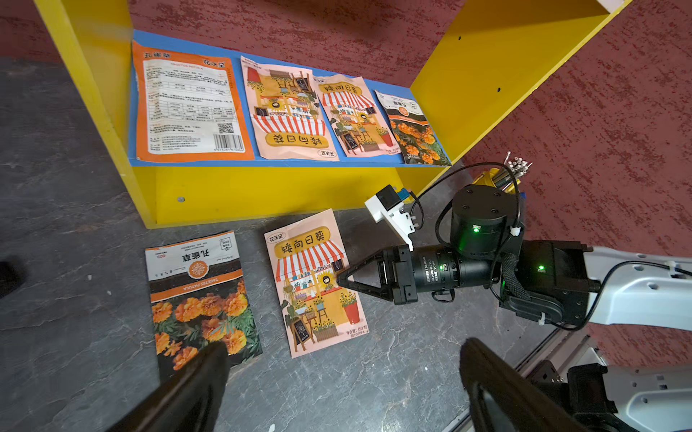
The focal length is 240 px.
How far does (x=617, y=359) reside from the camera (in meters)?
0.586

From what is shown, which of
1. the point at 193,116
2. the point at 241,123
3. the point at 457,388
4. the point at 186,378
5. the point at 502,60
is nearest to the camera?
the point at 186,378

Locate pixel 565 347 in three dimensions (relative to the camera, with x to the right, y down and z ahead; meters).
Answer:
(0.518, 0.291, 0.565)

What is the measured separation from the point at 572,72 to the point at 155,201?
35.53 inches

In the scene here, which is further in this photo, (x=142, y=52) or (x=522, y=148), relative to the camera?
(x=522, y=148)

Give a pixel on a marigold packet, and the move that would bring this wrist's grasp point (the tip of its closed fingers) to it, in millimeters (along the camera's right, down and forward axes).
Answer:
[201, 299], offset (-192, 57, 234)

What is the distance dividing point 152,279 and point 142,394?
0.394 ft

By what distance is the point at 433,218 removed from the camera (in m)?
0.597

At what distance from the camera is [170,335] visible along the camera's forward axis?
0.298m

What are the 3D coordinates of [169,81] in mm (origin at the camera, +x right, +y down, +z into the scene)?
(-209, -150, 292)

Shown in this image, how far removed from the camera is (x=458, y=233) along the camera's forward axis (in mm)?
272

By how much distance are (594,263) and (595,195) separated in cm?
48.3

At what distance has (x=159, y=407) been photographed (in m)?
0.064

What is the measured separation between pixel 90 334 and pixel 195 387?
0.316 m

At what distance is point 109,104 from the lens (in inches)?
7.90

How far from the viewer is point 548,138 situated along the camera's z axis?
0.637m

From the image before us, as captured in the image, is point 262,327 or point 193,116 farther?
point 262,327

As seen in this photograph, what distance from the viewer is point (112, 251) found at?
315 millimetres
